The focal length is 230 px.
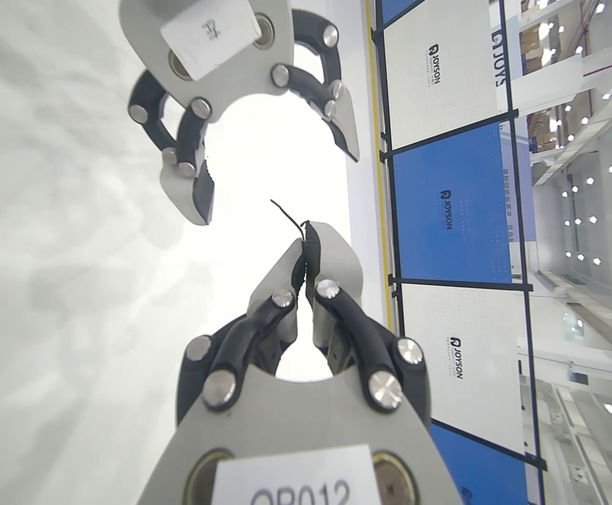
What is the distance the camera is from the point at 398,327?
226.7 cm

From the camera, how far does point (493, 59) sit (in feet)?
5.964

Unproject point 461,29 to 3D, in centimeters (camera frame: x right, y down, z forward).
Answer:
(138.2, -193.6, 195.7)

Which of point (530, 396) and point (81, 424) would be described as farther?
point (530, 396)

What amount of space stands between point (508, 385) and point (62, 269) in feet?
8.585

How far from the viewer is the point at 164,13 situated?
0.085 meters

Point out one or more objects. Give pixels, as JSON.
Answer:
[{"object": "black zip tie", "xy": [288, 216]}]

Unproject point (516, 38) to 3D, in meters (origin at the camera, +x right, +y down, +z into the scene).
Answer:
(1.720, -1.700, 1.779)

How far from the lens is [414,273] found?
2202mm

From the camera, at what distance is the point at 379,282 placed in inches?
87.64

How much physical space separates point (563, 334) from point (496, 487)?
1.859 m

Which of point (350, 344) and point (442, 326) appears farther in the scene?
point (442, 326)

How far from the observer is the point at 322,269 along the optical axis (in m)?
0.100

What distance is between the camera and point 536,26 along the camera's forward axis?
183.2cm

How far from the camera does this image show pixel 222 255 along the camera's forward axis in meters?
0.301

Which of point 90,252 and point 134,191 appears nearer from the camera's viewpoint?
point 90,252

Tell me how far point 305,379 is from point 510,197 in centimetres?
225.8

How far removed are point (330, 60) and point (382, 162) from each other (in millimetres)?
2558
